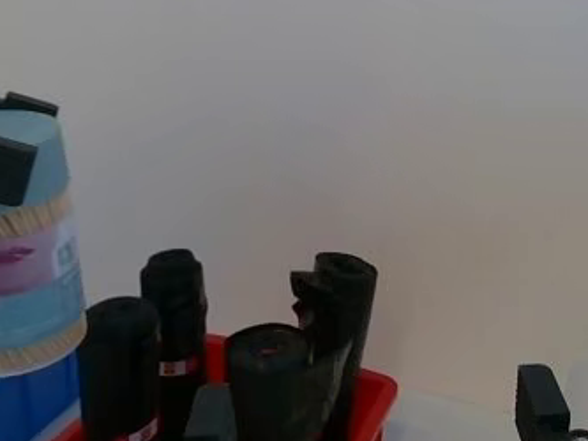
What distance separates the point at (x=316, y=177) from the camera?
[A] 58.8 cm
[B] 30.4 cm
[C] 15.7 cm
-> A
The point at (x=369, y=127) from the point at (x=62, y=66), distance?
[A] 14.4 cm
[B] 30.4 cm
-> B
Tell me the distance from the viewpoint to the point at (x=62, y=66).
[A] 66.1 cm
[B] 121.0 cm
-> A
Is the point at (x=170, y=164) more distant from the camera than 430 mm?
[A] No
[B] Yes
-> B
